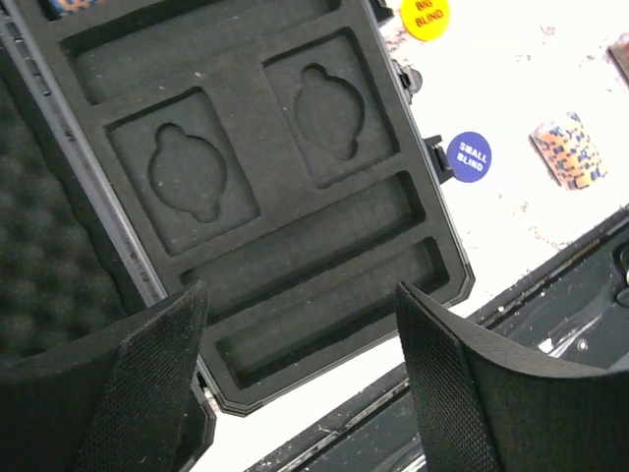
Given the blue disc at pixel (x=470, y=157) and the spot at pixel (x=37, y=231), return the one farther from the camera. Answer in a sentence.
Between the blue disc at pixel (x=470, y=157) and the spot at pixel (x=37, y=231), the one lying at greater depth is the blue disc at pixel (x=470, y=157).
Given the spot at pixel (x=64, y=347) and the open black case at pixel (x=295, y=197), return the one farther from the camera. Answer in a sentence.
Between the spot at pixel (x=64, y=347) and the open black case at pixel (x=295, y=197), the one lying at greater depth is the open black case at pixel (x=295, y=197).
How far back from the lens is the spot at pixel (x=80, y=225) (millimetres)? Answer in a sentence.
The distance from the camera to the spot at pixel (x=80, y=225) is 235 millimetres.
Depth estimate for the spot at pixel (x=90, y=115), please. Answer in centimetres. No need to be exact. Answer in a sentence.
Looking through the camera, the spot at pixel (x=90, y=115) is about 23 centimetres away.
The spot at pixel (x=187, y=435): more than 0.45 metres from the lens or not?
no
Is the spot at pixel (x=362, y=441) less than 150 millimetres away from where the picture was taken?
no
